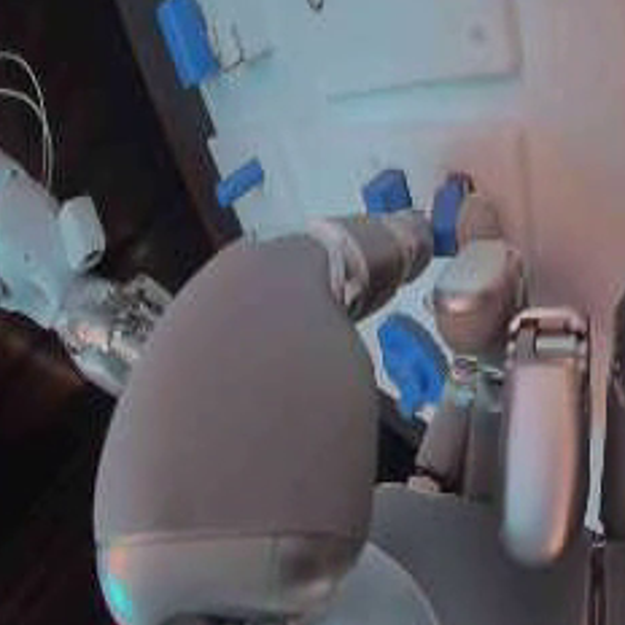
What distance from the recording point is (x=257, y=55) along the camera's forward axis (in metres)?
0.194

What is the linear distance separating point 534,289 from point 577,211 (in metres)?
0.038

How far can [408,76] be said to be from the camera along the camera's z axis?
0.122 m

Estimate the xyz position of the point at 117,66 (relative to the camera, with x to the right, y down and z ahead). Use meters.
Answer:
(-0.359, -0.329, 0.546)

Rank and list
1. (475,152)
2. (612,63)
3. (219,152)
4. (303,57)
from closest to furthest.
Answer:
(612,63) < (475,152) < (303,57) < (219,152)

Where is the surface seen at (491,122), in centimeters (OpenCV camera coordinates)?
(6.0, -5.3, 10.7)

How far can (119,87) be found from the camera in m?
0.568

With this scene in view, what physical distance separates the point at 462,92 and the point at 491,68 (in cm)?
1.9

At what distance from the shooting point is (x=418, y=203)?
6.07 inches

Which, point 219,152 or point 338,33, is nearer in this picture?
point 338,33

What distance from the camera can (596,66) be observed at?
70 mm

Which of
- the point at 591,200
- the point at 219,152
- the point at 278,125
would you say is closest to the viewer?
the point at 591,200

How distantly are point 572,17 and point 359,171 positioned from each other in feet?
0.405

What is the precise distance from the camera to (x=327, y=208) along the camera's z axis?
234 mm

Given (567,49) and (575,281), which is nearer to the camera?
(567,49)

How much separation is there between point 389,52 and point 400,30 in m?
0.010

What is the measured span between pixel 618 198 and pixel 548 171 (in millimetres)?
25

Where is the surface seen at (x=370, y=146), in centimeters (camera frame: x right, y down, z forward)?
(2.6, -6.4, 16.6)

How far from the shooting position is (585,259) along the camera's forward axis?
0.342 feet

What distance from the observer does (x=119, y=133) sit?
0.615 metres

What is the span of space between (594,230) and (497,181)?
0.124 feet

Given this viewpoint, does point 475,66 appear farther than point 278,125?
No

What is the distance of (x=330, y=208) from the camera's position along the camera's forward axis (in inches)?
9.09
